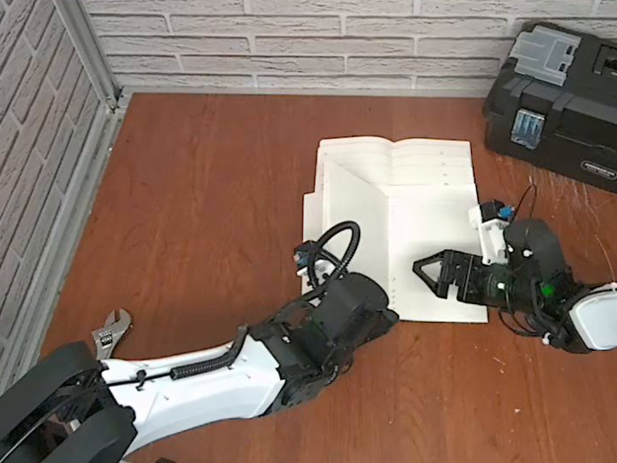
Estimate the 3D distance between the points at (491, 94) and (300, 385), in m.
0.620
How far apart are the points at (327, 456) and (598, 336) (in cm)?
38.6
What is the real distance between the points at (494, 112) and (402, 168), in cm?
18.8
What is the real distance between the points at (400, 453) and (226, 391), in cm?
37.2
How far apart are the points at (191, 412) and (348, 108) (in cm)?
76.5
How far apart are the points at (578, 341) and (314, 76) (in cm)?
73.8
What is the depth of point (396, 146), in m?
1.141
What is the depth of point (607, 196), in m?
1.078
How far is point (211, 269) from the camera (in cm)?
98.7
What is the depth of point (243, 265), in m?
0.997
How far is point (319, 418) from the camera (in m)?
0.849
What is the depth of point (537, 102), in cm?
100.5
